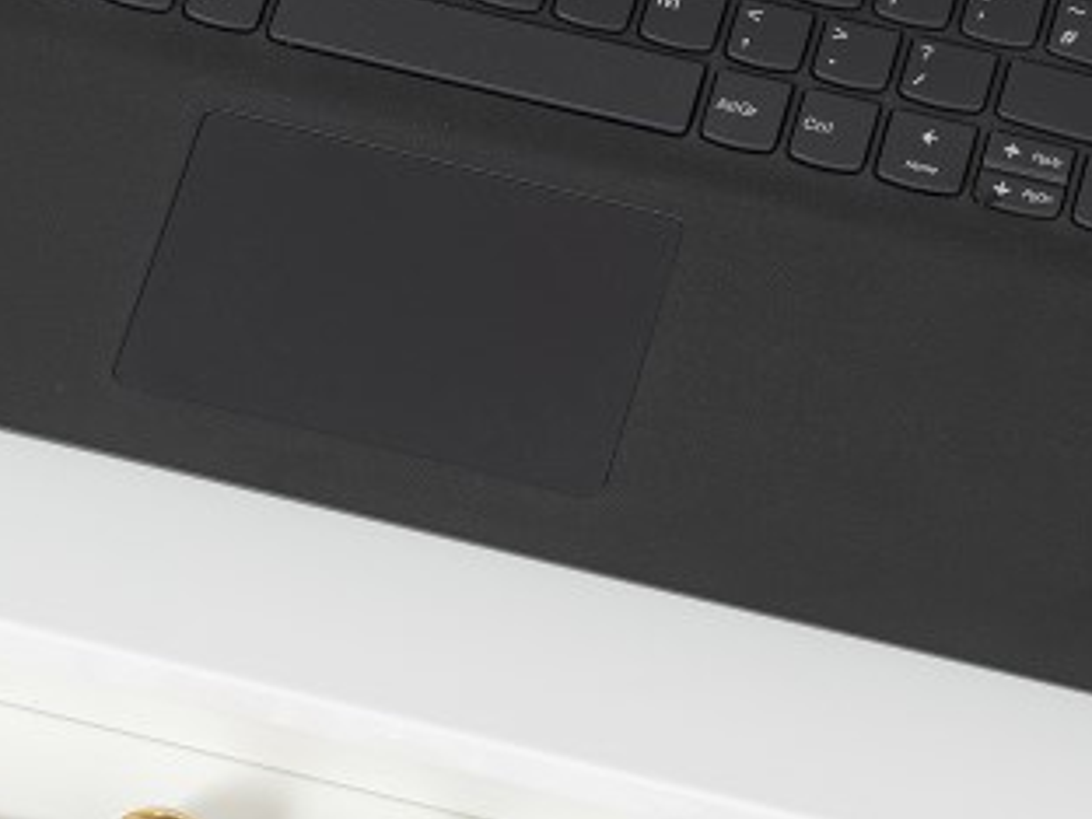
Relative to the camera, the laptop key at (488, 50) sits at a depth of 105.4 cm.
